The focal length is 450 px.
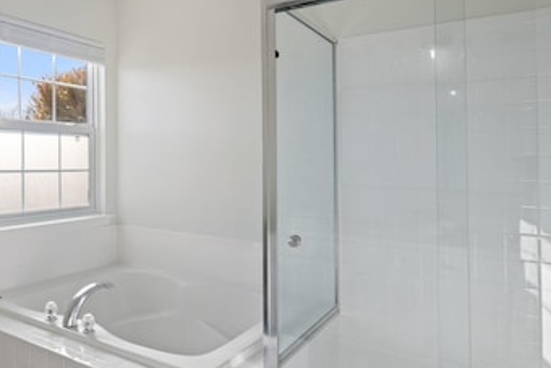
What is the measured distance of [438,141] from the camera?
2.08 metres

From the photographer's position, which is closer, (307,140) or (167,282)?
(307,140)

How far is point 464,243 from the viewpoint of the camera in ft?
6.66

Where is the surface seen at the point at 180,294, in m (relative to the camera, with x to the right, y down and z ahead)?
(-0.57, 0.65, 2.62)

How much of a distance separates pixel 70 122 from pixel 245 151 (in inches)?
47.4

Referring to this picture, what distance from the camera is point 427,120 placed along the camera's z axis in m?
2.14

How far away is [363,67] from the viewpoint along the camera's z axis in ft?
7.49

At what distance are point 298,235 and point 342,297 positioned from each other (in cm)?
48

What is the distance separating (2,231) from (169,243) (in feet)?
3.26

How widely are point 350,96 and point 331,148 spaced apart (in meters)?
0.30

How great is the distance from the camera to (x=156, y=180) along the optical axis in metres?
2.89

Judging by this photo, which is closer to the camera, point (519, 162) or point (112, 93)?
point (519, 162)

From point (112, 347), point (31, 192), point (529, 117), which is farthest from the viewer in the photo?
point (31, 192)

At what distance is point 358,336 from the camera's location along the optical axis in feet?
7.34

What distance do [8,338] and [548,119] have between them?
2377mm

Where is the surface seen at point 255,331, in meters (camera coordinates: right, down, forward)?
(-0.10, 0.61, 1.89)

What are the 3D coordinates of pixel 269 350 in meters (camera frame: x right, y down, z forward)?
(-0.03, 0.62, 1.69)

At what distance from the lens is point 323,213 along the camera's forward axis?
6.95 ft

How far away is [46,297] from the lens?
2344 millimetres

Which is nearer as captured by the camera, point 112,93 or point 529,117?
point 529,117

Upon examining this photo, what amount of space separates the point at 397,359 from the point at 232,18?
1.97 m

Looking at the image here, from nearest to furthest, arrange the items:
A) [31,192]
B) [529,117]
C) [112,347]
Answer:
[112,347]
[529,117]
[31,192]

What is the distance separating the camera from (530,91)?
6.42 feet
